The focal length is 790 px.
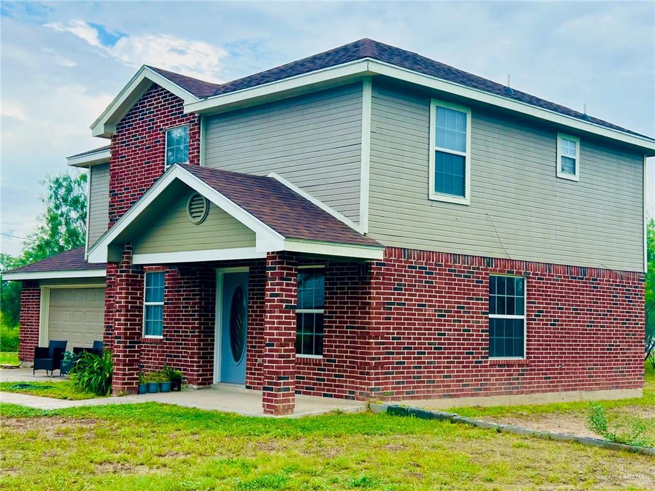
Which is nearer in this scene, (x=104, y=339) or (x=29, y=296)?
(x=104, y=339)

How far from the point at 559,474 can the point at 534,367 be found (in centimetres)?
752

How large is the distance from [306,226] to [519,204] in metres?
5.49

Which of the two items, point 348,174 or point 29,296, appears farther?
point 29,296

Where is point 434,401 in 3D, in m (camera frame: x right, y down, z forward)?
(1.87, 2.75, 13.80)

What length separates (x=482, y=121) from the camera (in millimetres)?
15109

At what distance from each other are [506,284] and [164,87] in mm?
8330

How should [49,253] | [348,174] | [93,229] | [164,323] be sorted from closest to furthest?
[348,174] → [164,323] → [93,229] → [49,253]

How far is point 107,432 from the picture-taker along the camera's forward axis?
34.4 ft

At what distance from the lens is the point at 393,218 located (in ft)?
44.3

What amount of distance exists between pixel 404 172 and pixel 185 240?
398 cm

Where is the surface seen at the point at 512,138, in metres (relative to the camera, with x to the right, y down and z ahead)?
(3.71, -2.15, 15.73)

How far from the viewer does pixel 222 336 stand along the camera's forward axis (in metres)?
15.8

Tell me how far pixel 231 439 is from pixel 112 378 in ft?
18.1

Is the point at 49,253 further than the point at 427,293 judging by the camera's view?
Yes

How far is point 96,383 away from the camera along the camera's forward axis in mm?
14820

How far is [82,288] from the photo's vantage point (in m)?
21.4

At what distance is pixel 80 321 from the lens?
21.3m

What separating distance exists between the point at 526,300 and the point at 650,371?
14787 millimetres

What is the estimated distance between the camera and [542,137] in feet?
53.9

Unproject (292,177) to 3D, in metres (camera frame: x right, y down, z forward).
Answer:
(-0.64, -1.25, 14.41)

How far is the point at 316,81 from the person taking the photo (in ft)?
44.4

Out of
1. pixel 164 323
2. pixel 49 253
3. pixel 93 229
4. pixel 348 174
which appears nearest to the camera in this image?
pixel 348 174
